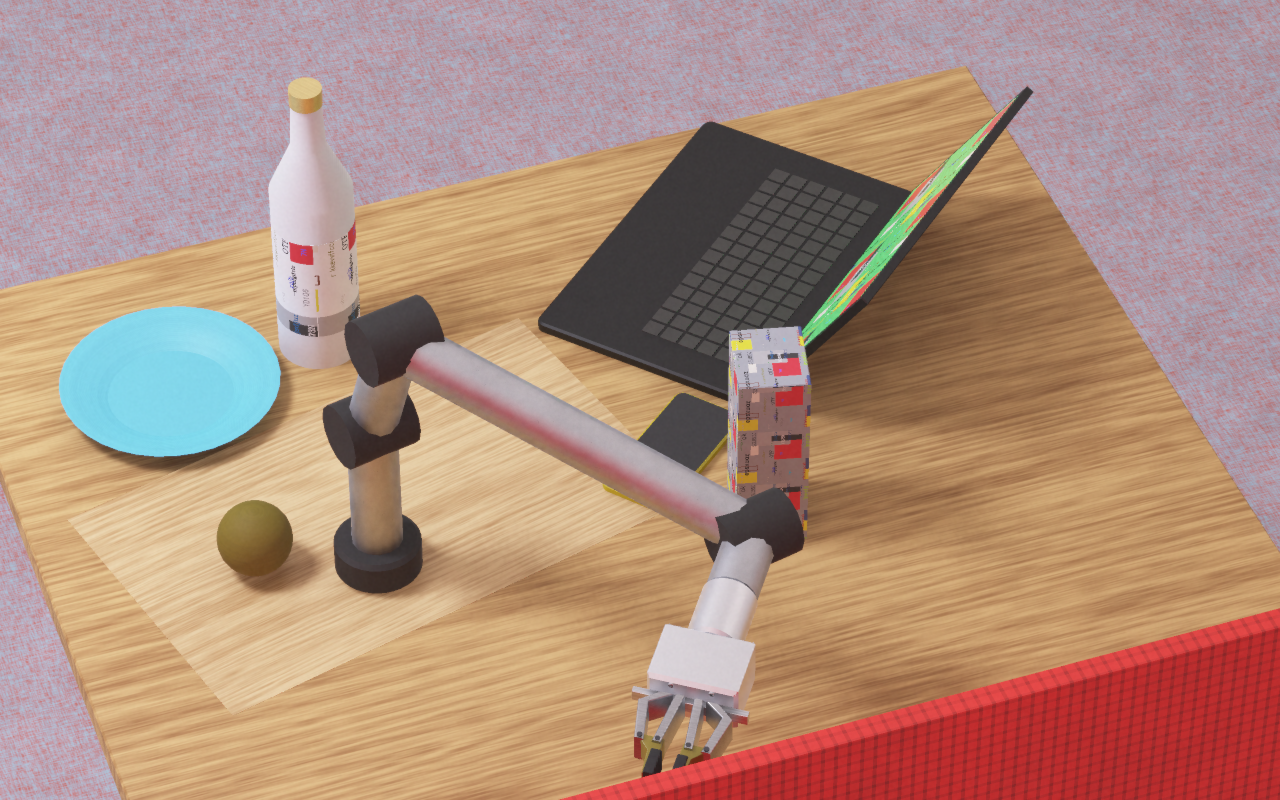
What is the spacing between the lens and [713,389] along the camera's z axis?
4.51 metres

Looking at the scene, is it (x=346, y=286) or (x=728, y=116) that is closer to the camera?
(x=346, y=286)

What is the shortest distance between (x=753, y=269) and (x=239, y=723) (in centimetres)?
72.3

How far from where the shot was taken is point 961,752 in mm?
3997

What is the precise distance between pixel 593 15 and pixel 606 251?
5.575 ft

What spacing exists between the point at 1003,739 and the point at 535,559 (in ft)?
1.79

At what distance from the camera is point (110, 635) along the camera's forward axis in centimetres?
429.8

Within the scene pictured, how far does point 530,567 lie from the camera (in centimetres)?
435.8

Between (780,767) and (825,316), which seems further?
(825,316)

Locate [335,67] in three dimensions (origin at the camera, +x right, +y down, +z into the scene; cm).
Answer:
(-38.3, -41.8, 623.5)

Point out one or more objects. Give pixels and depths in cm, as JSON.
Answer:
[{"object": "ball", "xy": [254, 538], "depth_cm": 430.5}, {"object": "plate", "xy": [169, 381], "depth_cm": 453.0}]

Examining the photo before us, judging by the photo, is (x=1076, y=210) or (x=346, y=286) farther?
(x=1076, y=210)

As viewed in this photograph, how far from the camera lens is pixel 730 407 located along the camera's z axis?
4.34 metres

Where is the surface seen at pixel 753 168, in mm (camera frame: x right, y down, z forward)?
(108, -221, 4736)

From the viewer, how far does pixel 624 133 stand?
6.14 m

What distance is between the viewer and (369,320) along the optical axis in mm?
4097

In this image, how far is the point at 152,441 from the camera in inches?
175.73

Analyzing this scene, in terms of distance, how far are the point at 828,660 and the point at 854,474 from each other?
23.3 centimetres
